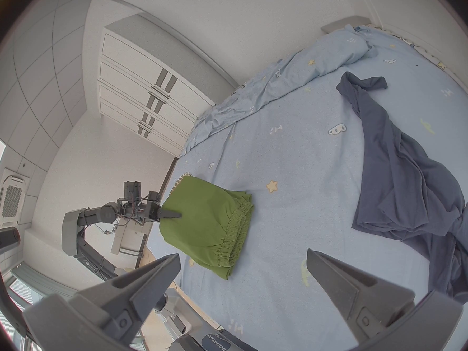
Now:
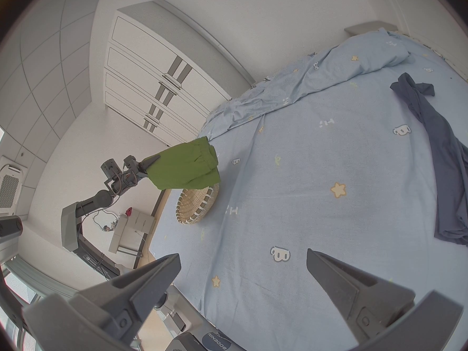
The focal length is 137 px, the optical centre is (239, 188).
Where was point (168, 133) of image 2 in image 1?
[161, 138]
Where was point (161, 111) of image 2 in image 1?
[153, 119]
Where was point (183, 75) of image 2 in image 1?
[170, 85]
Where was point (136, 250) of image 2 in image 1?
[137, 251]
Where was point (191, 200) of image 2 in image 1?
hidden
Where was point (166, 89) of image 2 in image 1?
[155, 99]
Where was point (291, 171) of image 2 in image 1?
[244, 172]
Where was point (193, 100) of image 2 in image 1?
[181, 107]
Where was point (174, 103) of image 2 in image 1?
[164, 110]
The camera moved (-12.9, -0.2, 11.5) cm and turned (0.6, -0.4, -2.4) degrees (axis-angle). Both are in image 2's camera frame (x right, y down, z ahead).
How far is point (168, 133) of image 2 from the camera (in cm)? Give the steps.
Same point in image 1: (161, 138)
Lens distortion: too large to triangulate
Depth by eye ≈ 194.7 cm
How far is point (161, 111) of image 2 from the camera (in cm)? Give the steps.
Same point in image 1: (153, 119)
Lens distortion: too large to triangulate
Depth by eye ≈ 152.3 cm
